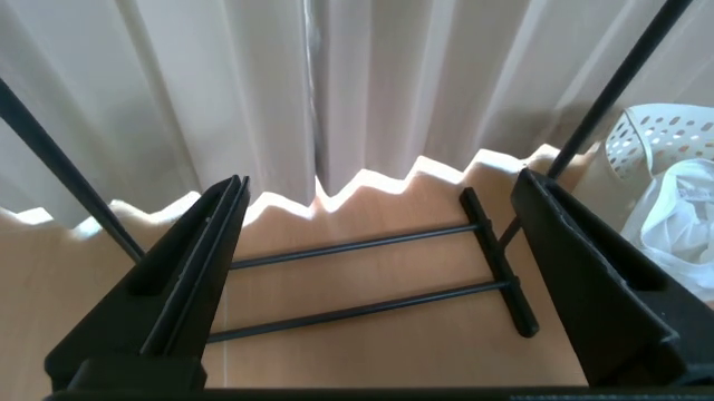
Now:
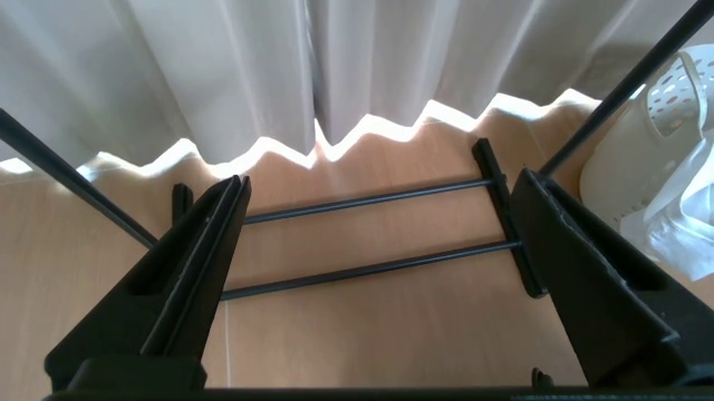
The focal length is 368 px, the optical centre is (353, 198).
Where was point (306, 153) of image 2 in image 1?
[306, 204]
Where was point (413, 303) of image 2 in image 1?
[408, 343]
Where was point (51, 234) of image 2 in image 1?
[59, 278]
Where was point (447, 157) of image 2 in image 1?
[437, 206]
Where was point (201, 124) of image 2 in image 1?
[209, 173]
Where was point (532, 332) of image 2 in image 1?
[526, 371]
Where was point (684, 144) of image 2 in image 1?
[640, 184]
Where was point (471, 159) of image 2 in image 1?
[458, 207]
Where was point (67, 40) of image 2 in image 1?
[103, 100]
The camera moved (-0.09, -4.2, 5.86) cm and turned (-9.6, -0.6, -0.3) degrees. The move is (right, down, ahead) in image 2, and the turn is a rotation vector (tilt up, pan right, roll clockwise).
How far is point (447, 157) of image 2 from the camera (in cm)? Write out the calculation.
In image 1: (437, 206)
Lens distortion: small
With the camera's turn undone = (437, 206) rotated by (9.6, 0.6, 0.3) degrees = (442, 144)
Shift in y = 144 - 157 = -13 px
Pixels from centre = 144 - 198 = -54 px
Depth = (focal length × move down - pixels from centre × move ahead) / shift = (368 × (-4.2) - (-54) × 5.86) / (-13) = (-1545.6 - (-316.44)) / (-13) = -1229.16 / (-13) = 94.6 cm
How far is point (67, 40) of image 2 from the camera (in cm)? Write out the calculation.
In image 1: (103, 100)
Lens distortion: small
With the camera's turn undone = (103, 100) rotated by (9.6, 0.6, 0.3) degrees = (94, 30)
Shift in x = 94 - 67 = 27 px
Pixels from centre = 94 - 353 = -259 px
Depth = (focal length × move right - pixels from centre × move ahead) / shift = (368 × (-0.09) - (-259) × 5.86) / 27 = (-33.12 - (-1517.74)) / 27 = 1484.62 / 27 = 55.0 cm
